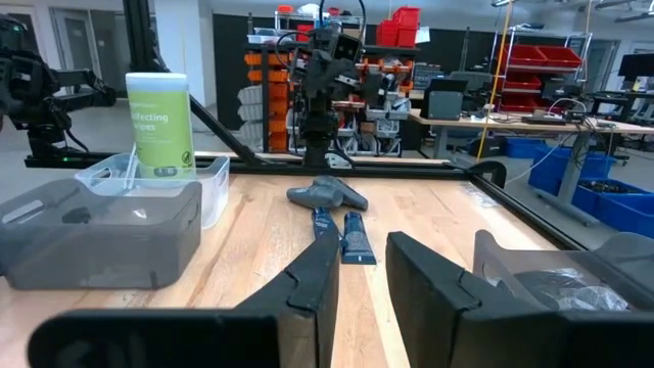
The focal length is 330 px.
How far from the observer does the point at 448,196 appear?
65.9cm

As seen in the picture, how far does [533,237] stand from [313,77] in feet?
1.410

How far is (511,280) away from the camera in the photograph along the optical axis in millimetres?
272

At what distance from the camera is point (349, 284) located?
38.1cm

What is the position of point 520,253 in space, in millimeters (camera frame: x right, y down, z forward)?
(207, 72, 354)

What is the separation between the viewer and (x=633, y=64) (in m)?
3.789

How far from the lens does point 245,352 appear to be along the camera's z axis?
0.116 feet

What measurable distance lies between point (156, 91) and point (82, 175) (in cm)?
18.7

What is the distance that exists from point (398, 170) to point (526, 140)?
11.295 feet

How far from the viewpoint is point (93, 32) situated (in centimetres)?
440.9

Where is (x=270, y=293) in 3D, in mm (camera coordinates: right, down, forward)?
(-11, 21, 65)

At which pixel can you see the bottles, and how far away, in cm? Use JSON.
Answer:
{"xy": [356, 241], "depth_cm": 44.6}

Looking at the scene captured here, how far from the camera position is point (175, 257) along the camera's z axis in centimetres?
35.8

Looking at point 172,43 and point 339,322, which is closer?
point 339,322

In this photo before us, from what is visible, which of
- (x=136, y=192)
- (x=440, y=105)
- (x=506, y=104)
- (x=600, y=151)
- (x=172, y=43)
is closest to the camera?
(x=136, y=192)

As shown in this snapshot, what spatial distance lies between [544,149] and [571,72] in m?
0.986

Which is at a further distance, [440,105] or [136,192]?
[440,105]

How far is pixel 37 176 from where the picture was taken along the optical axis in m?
0.694
